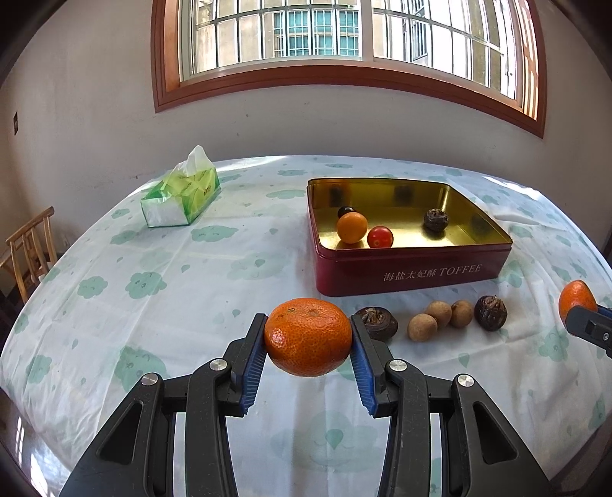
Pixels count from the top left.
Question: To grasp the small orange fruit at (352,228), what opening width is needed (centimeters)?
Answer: About 3.7 centimeters

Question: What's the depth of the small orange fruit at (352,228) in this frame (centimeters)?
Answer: About 26.0 centimeters

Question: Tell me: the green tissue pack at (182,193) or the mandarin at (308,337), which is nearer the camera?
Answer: The mandarin

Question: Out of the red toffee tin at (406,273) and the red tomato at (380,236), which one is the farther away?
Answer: The red tomato

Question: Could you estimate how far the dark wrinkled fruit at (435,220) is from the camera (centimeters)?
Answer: About 28.9 centimeters

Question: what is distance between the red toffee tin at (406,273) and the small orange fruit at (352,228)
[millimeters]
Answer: About 86 millimeters

